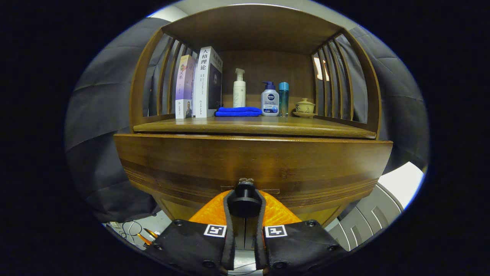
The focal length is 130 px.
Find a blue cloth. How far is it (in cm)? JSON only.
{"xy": [247, 111], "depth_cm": 35.3}
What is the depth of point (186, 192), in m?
0.171
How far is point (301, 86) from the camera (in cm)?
44.9
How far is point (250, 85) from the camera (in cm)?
46.9
